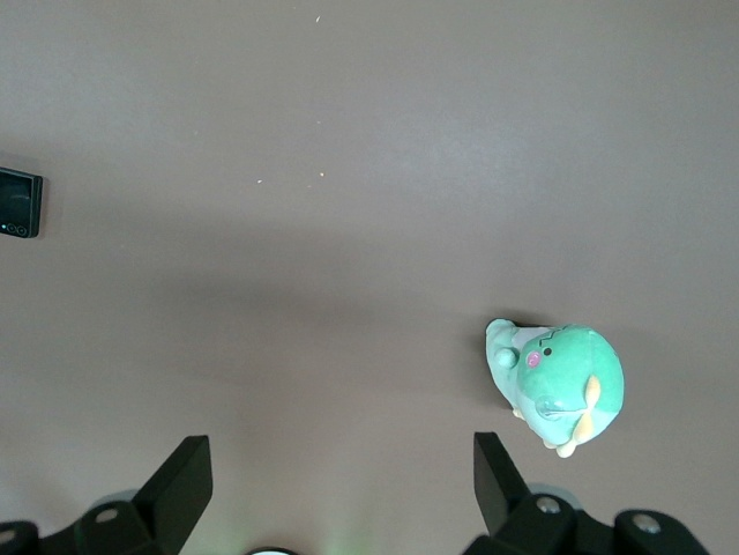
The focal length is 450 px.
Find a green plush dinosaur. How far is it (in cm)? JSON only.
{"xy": [559, 384], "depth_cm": 43.1}
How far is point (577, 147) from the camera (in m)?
0.54
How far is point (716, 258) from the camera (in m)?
0.56
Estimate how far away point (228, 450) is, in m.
0.65
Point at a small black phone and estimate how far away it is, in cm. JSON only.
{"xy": [20, 204], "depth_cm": 56.8}
